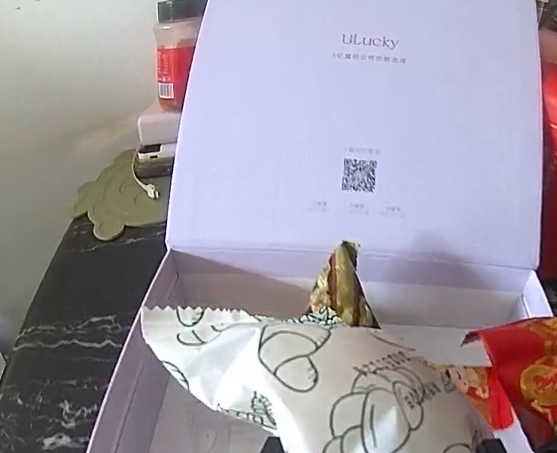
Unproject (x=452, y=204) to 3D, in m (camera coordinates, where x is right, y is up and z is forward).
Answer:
(0.099, 0.015, 0.254)

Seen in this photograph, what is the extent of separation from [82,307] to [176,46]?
233 mm

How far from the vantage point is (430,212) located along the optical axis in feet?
0.837

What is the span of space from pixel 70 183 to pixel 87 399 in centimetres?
35.5

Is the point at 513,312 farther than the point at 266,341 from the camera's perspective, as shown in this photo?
Yes

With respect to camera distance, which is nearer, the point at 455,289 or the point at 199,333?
the point at 199,333

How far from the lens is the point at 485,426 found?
0.340 feet

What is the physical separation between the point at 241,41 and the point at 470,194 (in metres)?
0.174

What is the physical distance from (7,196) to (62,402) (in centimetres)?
40.1

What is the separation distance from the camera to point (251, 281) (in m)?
0.282

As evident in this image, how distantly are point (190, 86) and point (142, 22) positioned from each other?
211mm

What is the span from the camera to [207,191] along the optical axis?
0.276m

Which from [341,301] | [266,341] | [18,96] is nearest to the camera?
[266,341]

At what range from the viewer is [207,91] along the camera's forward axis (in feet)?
0.934

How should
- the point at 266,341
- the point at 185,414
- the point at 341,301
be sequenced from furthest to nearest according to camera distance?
the point at 185,414, the point at 341,301, the point at 266,341

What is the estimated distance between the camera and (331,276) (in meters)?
0.218

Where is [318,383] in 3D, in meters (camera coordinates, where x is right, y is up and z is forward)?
(0.008, -0.032, 0.091)

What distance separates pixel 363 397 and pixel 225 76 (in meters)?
0.242

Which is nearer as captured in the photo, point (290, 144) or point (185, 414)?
point (185, 414)

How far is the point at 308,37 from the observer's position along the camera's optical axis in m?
0.280

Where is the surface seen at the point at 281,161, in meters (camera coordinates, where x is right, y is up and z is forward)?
(0.001, 0.038, 0.271)

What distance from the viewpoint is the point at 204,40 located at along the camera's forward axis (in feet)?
0.955

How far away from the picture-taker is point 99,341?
29.7 centimetres
